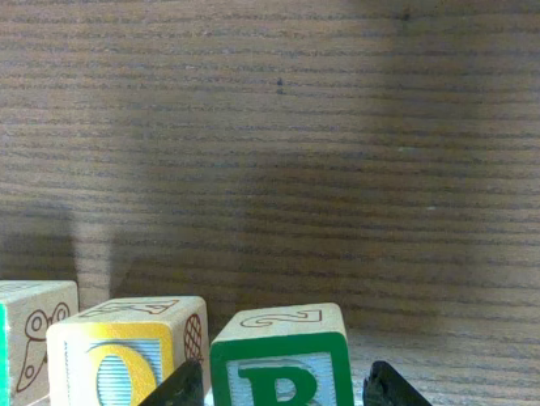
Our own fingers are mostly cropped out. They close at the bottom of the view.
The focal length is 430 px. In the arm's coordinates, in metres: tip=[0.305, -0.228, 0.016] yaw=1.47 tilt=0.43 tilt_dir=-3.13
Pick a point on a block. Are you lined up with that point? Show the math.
Block: pixel (284, 405)
Going straight down, the gripper lands at: (276, 386)
Error right in the image ≈ 0.002 m
Error up in the image ≈ 0.000 m
Image right, in the arm's axes = (cos(yaw), sin(yaw)) = (cos(1.47), sin(1.47)) = (0.101, 0.995)
Image up, in the arm's axes = (-sin(yaw), cos(yaw)) = (-0.995, 0.101)
Move = error right × image right + error up × image up = 0.002 × (0.101, 0.995) + 0.000 × (-0.995, 0.101) = (0.000, 0.002) m
Goal = tip + move = (0.305, -0.228) + (0.000, 0.002) = (0.305, -0.226) m
Distance to move = √(0.000² + 0.002²) = 0.002 m
Lined up (within 0.02 m)? 0.002 < 0.02, so yes
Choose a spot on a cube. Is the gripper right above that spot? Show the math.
Cube: pixel (118, 347)
Going straight down, the gripper lands at: (276, 386)
Error right in the image ≈ -0.035 m
Error up in the image ≈ 0.009 m
Image right, in the arm's axes = (cos(yaw), sin(yaw)) = (cos(1.47), sin(1.47)) = (0.101, 0.995)
Image up, in the arm's axes = (-sin(yaw), cos(yaw)) = (-0.995, 0.101)
Move = error right × image right + error up × image up = -0.035 × (0.101, 0.995) + 0.009 × (-0.995, 0.101) = (-0.012, -0.034) m
Goal = tip + move = (0.305, -0.228) + (-0.012, -0.034) = (0.293, -0.262) m
Distance to move = √((-0.012)² + (-0.034)²) = 0.036 m
Lined up (within 0.02 m)? 0.036 ≥ 0.02, so no
